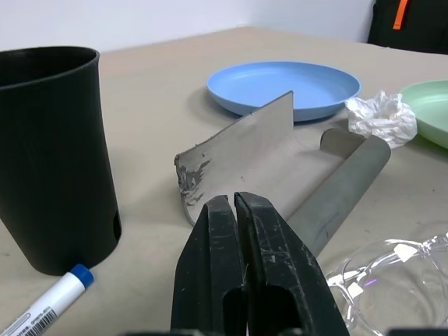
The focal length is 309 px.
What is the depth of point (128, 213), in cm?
21.8
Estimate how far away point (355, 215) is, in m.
0.212
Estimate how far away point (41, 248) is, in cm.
15.7
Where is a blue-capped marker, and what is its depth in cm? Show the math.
Pixel: (39, 316)
Endpoints: (29, 308), (47, 328)
Span in pixels = √((47 − 29)² + (328 − 308)²) = 27 px
Real span ≈ 1.3 cm
Distance = focal length × real span ÷ span in pixels = 309 × 1.3 ÷ 27 = 14.9 cm
